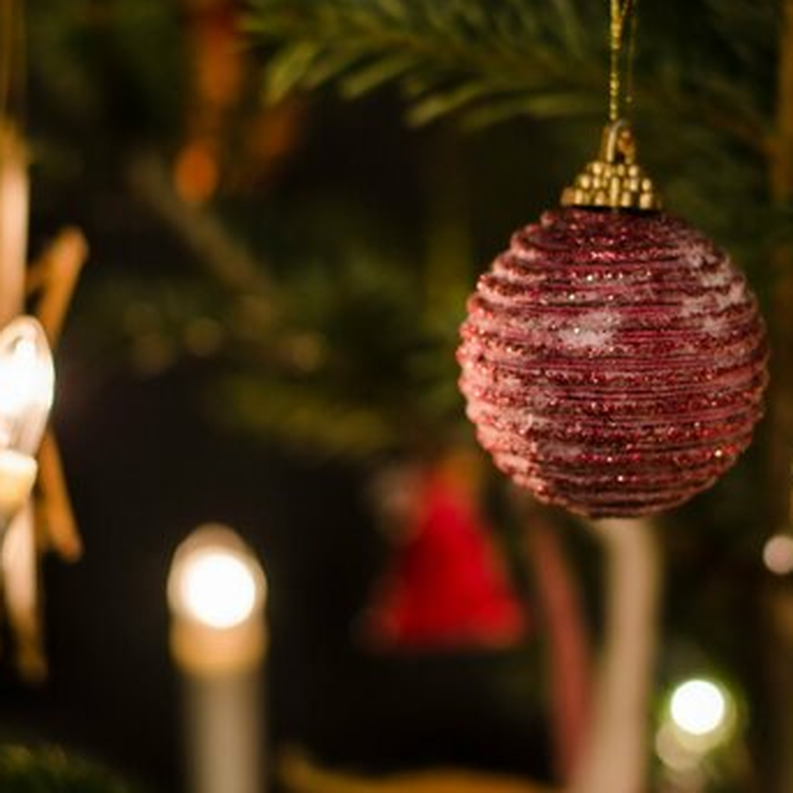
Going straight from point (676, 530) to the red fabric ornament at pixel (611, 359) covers 8.0 inches.
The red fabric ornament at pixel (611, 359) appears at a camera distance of 17.0 inches.
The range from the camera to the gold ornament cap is 17.8 inches.
